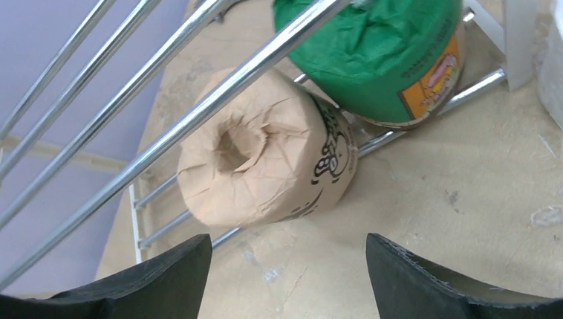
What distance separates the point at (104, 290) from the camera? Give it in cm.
I'd estimate 7.6 centimetres.
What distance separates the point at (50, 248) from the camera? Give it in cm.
I'd estimate 22.5 centimetres.
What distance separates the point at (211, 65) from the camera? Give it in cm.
I'd estimate 47.8 centimetres.
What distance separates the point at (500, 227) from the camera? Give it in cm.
I'd estimate 23.3 centimetres.
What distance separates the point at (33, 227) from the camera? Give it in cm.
I'd estimate 46.9 centimetres.
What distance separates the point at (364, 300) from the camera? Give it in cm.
I'd estimate 27.8 centimetres.
